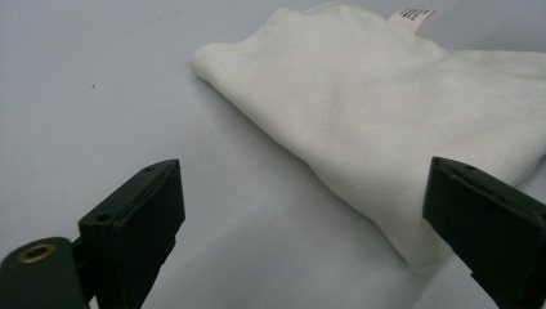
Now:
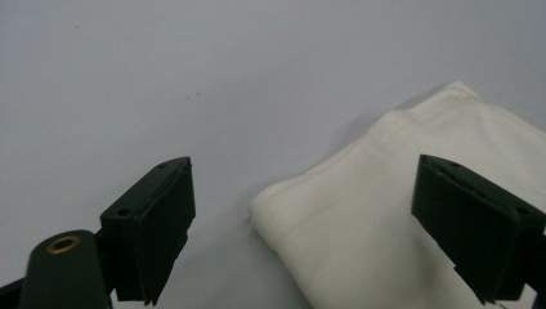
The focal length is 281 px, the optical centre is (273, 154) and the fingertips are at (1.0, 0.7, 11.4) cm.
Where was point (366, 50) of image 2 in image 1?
out of view
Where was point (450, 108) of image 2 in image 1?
[323, 6]
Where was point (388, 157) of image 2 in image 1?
[285, 34]
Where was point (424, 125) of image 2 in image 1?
[300, 11]
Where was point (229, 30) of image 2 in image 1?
out of view
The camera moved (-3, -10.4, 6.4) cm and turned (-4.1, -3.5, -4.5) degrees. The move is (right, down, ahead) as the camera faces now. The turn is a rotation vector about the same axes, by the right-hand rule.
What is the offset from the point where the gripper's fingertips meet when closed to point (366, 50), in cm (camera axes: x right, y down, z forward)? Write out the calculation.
Same point in image 1: out of view, so can't triangulate
Depth by eye ≈ 18.6 cm
Right of the camera = (x − centre x) × depth ÷ focal length = (366 − 273) × 18.6 ÷ 281 = 6.2 cm
Down from the camera = (y − centre y) × depth ÷ focal length = (50 − 154) × 18.6 ÷ 281 = -6.9 cm
Offset = (right, down, depth) − fingertips = (6.2, -6.9, 18.6) − (1.0, 0.7, 11.4) = (5.2, -7.6, 7.2) cm
Between the fingers? no
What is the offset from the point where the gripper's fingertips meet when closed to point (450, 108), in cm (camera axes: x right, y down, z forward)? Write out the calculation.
Same point in image 1: (323, 6)
Lens distortion: small
Corrected for the turn = (323, 6) rotated by (4.1, 3.5, 4.5) degrees = (356, -18)
Disparity in y = -18 − 108 = -126 px
Pixels from centre = -18 − 154 = -172 px
Depth = (focal length × move down − pixels from centre × move ahead) ÷ disparity = (281 × (-10.4) − (-172) × 6.4) ÷ (-126) = (-2922.4 − (-1100.8)) ÷ (-126) = -1821.6 ÷ (-126) = 14.5 cm
Right of the camera = (x − centre x) × depth ÷ focal length = (450 − 273) × 14.5 ÷ 281 = 9.1 cm
Down from the camera = (y − centre y) × depth ÷ focal length = (108 − 154) × 14.5 ÷ 281 = -2.4 cm
Offset = (right, down, depth) − fingertips = (9.1, -2.4, 14.5) − (1.0, 0.7, 11.4) = (8.1, -3.1, 3.1) cm
Between the fingers? no
